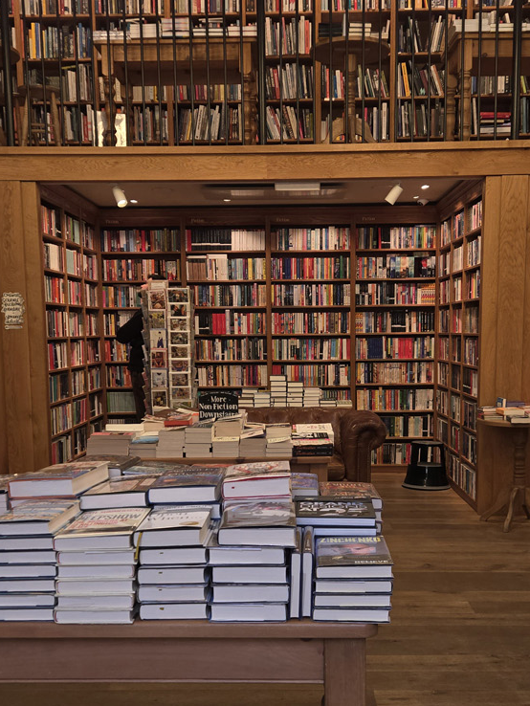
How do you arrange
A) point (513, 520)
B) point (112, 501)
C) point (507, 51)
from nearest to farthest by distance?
point (112, 501)
point (513, 520)
point (507, 51)

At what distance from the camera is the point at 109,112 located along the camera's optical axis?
629cm

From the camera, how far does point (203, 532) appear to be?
5.52ft

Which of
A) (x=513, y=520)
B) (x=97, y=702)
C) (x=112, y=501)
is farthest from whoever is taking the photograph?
(x=513, y=520)

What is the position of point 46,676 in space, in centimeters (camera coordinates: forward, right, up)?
(165, -46, -68)

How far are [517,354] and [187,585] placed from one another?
4.76 m

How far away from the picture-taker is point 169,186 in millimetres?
6658

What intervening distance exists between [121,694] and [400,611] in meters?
1.47

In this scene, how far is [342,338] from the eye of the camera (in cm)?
800

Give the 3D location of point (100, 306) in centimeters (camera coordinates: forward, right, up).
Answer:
(807, -161, 43)

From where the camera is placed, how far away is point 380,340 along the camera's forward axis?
8.02 meters

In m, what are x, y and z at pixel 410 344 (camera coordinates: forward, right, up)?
(8.02, 1.46, 0.07)

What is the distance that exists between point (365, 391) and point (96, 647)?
6.59m

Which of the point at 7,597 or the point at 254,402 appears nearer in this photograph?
the point at 7,597

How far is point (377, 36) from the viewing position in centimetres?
694

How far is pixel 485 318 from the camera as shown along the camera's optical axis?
19.5 ft

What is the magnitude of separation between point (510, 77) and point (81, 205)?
12.8 feet

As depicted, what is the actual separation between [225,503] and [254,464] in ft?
1.16

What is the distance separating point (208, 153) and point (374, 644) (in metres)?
3.84

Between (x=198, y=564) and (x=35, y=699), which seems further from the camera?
(x=35, y=699)

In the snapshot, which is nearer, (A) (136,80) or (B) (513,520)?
(B) (513,520)

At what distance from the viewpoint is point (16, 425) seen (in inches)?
236

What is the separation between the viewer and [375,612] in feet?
5.25
